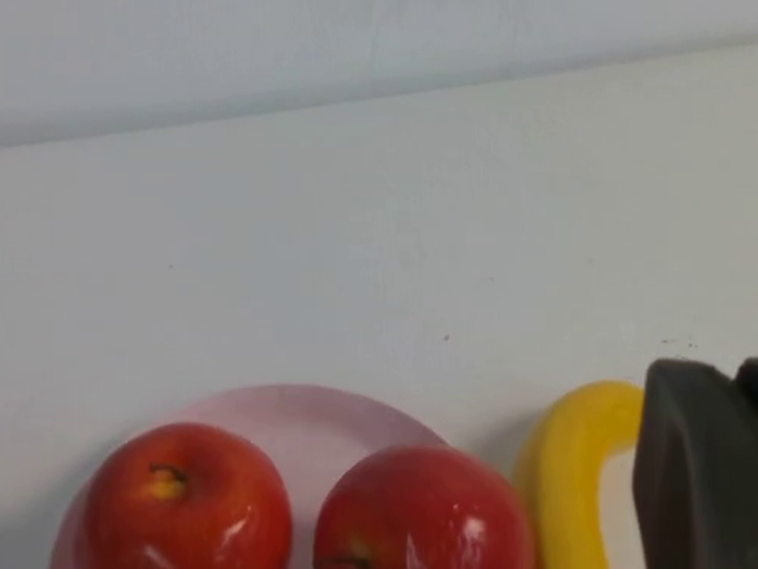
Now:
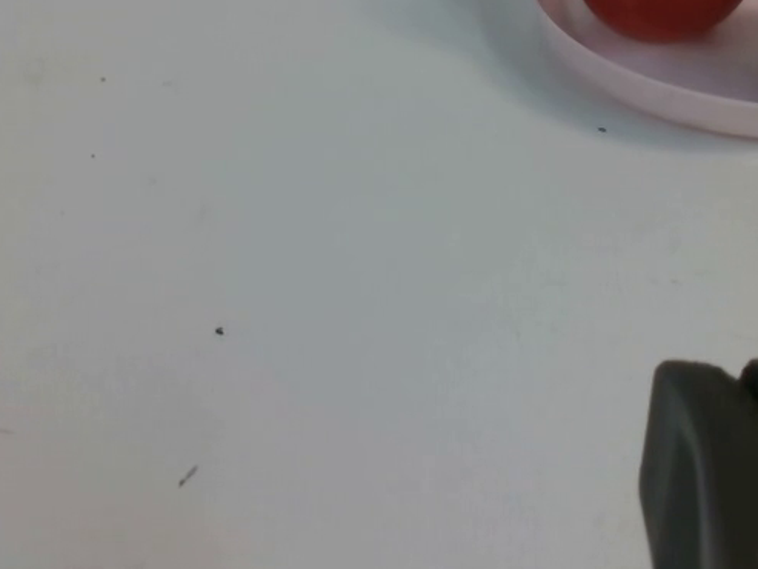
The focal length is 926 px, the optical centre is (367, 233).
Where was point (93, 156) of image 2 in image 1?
out of view
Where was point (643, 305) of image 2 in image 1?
out of view
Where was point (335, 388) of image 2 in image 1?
out of view
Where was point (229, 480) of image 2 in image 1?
out of view
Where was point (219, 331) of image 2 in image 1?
out of view
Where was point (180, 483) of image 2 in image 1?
out of view
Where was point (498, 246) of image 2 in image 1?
out of view
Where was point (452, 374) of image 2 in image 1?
out of view
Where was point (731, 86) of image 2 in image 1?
out of view
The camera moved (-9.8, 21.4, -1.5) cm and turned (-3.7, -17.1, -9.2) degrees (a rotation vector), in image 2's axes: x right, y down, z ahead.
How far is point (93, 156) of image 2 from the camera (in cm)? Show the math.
Same point in image 1: out of view, so can't triangulate
Estimated depth: about 35.3 cm
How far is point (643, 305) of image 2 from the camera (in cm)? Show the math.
Same point in image 1: out of view, so can't triangulate
Estimated depth: about 28.4 cm
